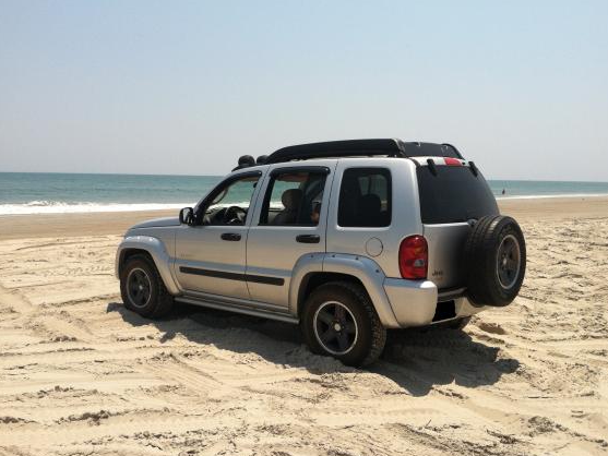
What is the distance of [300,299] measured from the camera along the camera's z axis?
4852mm

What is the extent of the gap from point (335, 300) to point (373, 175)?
3.57ft

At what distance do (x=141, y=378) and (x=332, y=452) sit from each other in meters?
1.85

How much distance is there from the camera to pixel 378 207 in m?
4.44

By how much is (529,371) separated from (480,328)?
49.3 inches

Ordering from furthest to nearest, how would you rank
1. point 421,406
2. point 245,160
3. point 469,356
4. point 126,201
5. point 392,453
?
point 126,201
point 245,160
point 469,356
point 421,406
point 392,453

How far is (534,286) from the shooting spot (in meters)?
7.65

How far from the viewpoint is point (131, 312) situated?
20.9 feet

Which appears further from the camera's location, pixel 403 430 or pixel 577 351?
pixel 577 351

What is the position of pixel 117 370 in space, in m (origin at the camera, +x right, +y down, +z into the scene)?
(-1.52, 1.16, 4.50)

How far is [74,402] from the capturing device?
151 inches

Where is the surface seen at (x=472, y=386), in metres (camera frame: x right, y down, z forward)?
(1.32, 1.25, 4.31)

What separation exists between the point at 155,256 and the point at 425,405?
345 centimetres

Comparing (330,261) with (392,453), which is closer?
(392,453)

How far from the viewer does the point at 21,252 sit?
1083 cm

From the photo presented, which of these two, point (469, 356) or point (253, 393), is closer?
point (253, 393)

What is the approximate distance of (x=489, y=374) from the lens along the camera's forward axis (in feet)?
15.0

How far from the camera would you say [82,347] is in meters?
5.06

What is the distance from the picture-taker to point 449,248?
437cm

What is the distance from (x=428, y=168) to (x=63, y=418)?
325 centimetres

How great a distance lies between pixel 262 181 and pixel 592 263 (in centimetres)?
635

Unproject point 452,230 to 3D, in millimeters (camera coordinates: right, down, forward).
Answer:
(1196, 22, 4418)

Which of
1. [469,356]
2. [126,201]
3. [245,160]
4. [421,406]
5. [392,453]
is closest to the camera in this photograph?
[392,453]
